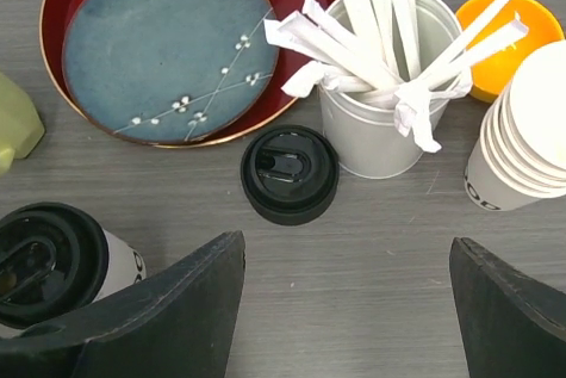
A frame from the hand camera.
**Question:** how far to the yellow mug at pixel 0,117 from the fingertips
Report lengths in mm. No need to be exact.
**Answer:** I'd put it at 389 millimetres.

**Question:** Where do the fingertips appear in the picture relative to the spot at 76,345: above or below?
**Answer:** The fingertips appear above the spot at 76,345 in the picture.

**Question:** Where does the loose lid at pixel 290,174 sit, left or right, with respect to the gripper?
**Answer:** Left, I think.

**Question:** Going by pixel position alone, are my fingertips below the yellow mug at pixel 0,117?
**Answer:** Yes.

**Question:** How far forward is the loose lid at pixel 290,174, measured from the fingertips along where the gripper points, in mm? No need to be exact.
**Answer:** About 193 millimetres along the axis.

